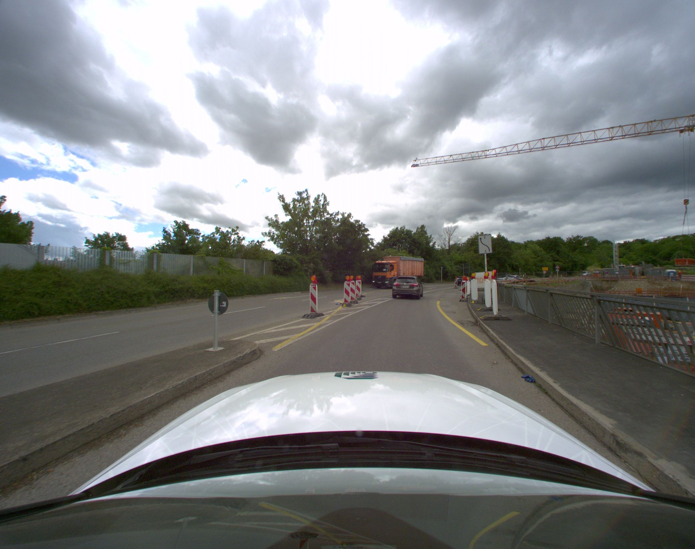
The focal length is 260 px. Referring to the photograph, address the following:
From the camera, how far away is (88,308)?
32.2ft

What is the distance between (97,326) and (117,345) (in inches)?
139

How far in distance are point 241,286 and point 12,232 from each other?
21.2m

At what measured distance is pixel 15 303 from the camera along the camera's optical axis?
26.8ft

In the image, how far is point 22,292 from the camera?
861 centimetres

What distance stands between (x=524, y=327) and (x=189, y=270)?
16672 mm

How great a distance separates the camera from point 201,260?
16.2 meters

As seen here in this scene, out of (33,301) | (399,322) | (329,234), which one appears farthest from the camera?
(329,234)

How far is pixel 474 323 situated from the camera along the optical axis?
8.00 m

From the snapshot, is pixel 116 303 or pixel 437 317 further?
pixel 116 303

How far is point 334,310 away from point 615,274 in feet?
253

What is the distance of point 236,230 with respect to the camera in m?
19.1

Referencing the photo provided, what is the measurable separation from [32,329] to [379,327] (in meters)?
9.80

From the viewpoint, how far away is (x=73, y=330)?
7.16m

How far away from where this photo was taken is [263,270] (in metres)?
20.9

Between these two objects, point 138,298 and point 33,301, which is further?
point 138,298

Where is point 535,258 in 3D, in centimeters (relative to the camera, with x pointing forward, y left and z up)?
(7525, -5309, 410)

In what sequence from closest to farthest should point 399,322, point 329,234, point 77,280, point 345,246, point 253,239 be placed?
point 399,322, point 77,280, point 253,239, point 329,234, point 345,246

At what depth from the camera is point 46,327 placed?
303 inches

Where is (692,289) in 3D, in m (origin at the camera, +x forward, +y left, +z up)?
(44.73, -58.45, -2.85)

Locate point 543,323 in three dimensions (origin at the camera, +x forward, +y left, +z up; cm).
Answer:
(688, -505, -133)

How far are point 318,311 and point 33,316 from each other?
9.30m

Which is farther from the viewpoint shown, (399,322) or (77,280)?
(77,280)
